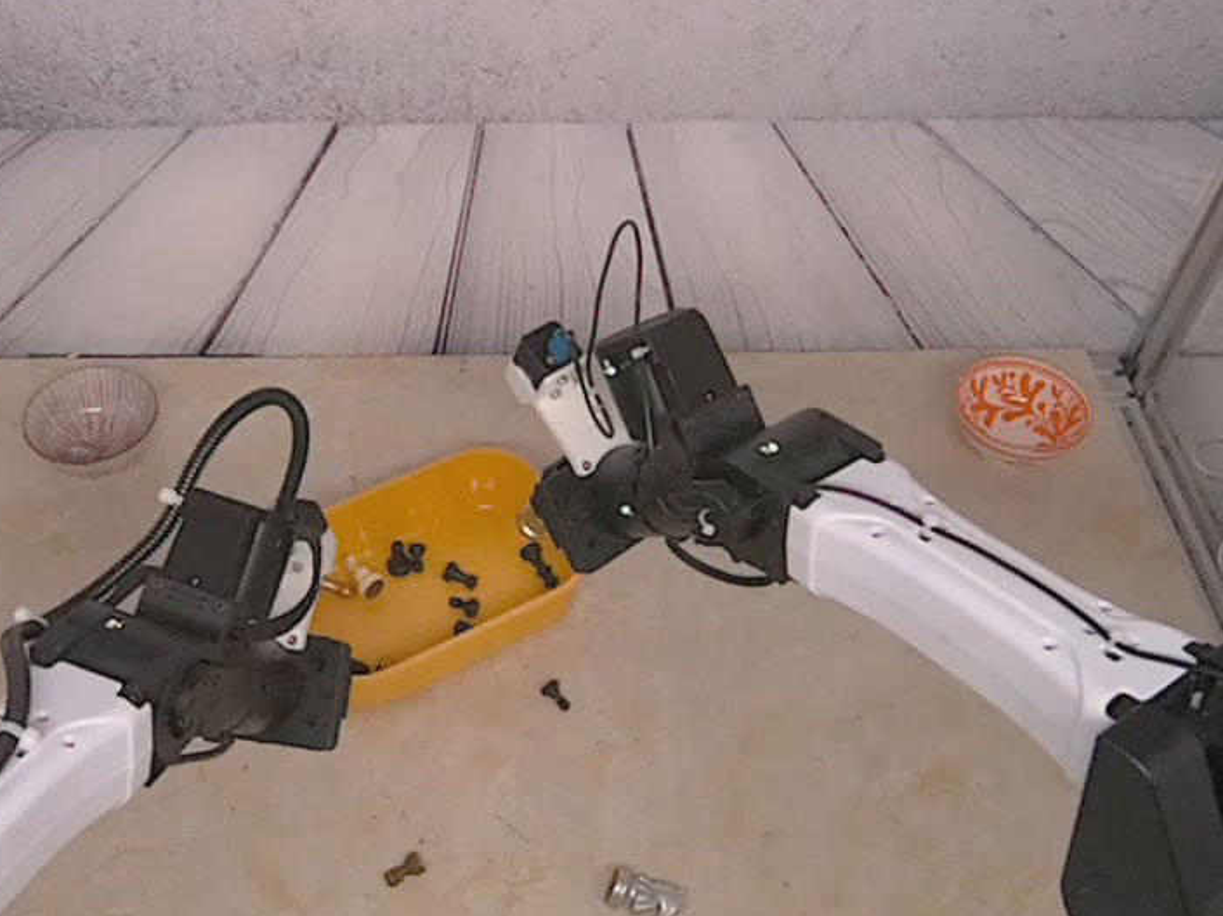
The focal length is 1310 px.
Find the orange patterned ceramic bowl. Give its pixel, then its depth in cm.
(1024, 412), 116.3 cm
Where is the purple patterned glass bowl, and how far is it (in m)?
(89, 413), 1.167 m
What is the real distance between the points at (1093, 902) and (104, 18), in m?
0.883
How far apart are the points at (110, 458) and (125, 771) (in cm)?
56.8
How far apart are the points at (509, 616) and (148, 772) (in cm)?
42.4
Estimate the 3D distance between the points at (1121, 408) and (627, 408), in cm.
73.5
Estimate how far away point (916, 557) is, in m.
0.587
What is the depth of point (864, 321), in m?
1.243
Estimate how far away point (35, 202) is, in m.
1.135
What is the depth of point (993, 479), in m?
1.119
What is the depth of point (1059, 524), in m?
1.119
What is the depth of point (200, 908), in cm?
90.5
